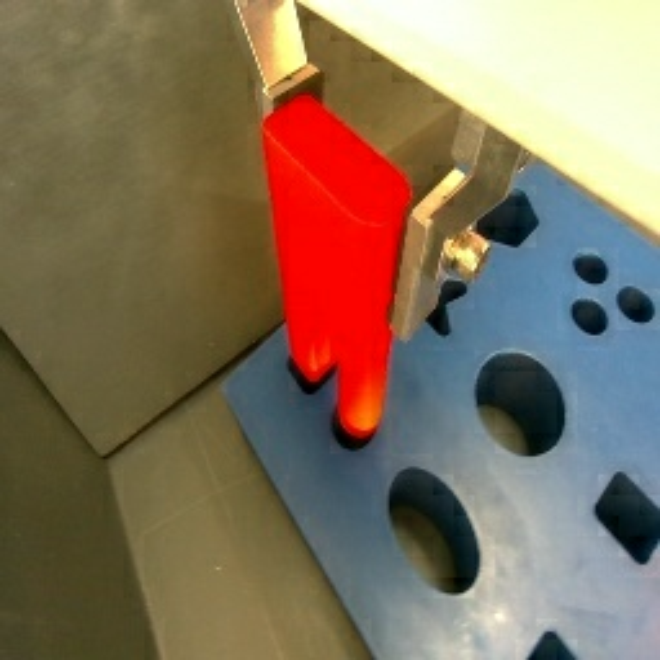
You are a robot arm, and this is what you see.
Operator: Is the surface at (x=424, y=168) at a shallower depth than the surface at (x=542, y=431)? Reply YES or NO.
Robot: NO
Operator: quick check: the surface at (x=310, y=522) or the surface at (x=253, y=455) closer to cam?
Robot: the surface at (x=310, y=522)
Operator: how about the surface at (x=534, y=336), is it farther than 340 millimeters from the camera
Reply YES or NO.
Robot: NO
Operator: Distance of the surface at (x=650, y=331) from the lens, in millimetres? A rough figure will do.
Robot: 208 millimeters
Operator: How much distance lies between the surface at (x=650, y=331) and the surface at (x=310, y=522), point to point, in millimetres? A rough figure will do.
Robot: 190 millimeters
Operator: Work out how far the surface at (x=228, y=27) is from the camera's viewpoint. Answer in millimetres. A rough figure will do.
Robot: 245 millimeters
